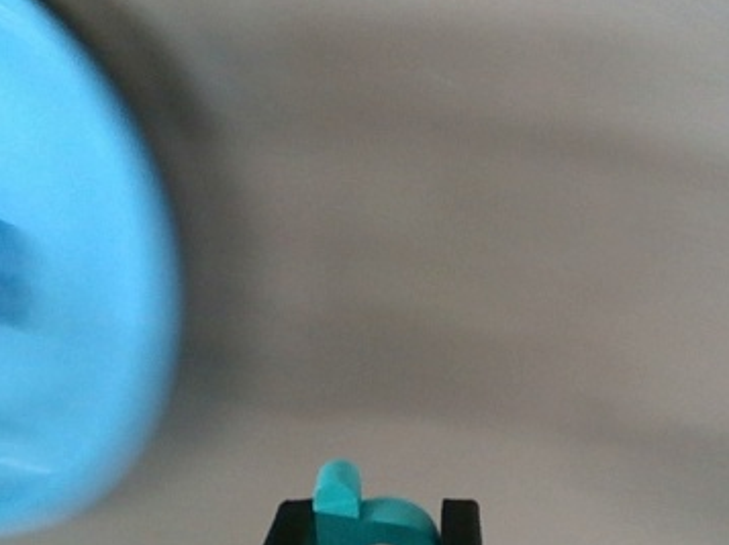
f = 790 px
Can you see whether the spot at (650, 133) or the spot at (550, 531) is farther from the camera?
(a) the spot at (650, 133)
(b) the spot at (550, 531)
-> (b)
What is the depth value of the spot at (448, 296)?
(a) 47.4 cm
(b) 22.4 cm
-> (b)
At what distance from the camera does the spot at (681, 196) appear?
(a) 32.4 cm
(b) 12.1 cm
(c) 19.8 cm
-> (c)
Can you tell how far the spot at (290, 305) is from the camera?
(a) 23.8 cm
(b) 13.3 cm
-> (a)
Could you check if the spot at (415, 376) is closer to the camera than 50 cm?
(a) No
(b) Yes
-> (b)
